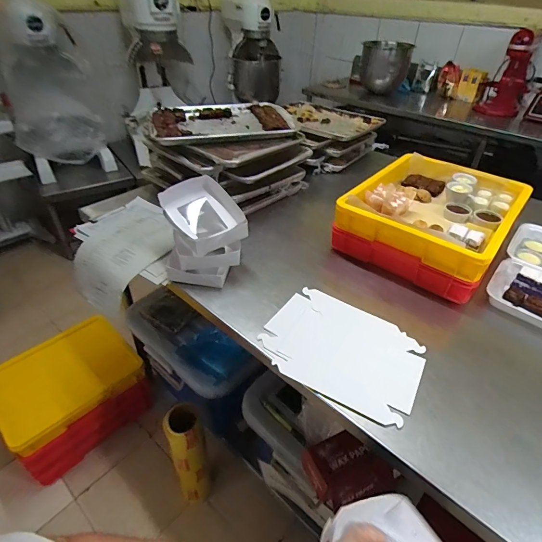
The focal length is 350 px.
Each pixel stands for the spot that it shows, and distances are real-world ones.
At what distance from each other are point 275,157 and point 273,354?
0.636m

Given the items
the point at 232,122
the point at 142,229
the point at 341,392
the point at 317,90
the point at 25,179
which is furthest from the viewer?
the point at 317,90

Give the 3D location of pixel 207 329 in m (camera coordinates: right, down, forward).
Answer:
(-0.192, 0.175, 1.062)

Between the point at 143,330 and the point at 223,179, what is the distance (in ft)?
1.745

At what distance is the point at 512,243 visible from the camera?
0.950 metres

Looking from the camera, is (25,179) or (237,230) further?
(25,179)

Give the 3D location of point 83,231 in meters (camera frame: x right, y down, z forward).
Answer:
(-0.515, -0.108, 0.969)

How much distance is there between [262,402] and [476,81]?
8.339ft

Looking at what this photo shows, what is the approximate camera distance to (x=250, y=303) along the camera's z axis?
2.515 feet

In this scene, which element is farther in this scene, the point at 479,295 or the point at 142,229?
the point at 142,229

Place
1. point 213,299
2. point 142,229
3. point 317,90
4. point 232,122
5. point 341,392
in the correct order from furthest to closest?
point 317,90, point 232,122, point 142,229, point 213,299, point 341,392

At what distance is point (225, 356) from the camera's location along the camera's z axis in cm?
101.2

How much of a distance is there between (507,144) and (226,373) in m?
2.308

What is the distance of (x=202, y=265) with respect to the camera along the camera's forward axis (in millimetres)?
829

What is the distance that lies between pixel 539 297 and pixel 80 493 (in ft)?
5.036

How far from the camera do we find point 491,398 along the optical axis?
0.609m

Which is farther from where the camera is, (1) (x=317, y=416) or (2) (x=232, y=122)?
(2) (x=232, y=122)

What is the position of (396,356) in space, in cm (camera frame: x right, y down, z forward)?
(23.5, 16.0, 66.1)

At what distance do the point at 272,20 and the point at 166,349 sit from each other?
239.2cm

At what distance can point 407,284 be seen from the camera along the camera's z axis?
2.745ft

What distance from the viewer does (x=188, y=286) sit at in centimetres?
81.8

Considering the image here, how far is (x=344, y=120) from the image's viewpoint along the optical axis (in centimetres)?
151.0

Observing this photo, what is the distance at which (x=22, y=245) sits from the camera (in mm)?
2123
